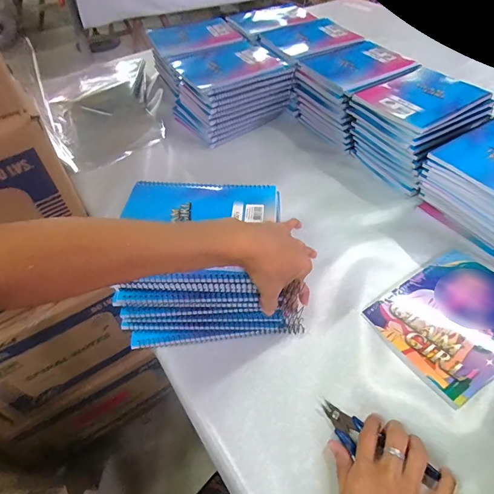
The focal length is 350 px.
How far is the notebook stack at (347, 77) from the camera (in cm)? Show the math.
Endpoints: (377, 44), (308, 128)
Actual span ≈ 23.5 cm
Span in pixels = √((377 − 308)² + (128 − 44)²) = 109 px
Distance from the camera = focal length × actual span / span in pixels = 350 × 23.5 / 109 = 75.5 cm
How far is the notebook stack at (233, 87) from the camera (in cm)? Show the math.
Endpoints: (175, 117), (293, 67)
Actual span ≈ 28.8 cm
Span in pixels = √((293 − 175)² + (117 − 67)²) = 128 px
Distance from the camera = focal length × actual span / span in pixels = 350 × 28.8 / 128 = 78.8 cm
